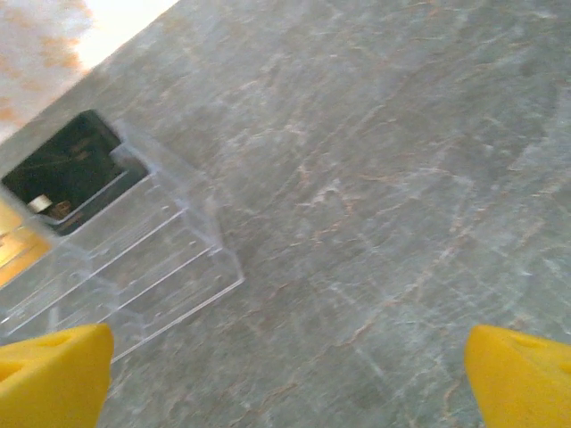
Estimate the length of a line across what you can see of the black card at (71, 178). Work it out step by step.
Physical size ≈ 7.9 cm
Opposite edges: (32, 211), (119, 138)
Size in the image = sqrt((119 - 32)^2 + (211 - 138)^2) = 114 px
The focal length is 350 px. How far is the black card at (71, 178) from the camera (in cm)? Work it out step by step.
Depth = focal length * physical size / size in the image = 350 * 7.9 / 114 = 24.3 cm
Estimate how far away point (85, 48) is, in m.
0.478
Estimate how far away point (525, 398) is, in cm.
7.1
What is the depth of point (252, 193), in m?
0.286
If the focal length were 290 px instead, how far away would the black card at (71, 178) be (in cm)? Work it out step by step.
Depth = focal length * physical size / size in the image = 290 * 7.9 / 114 = 20.1 cm
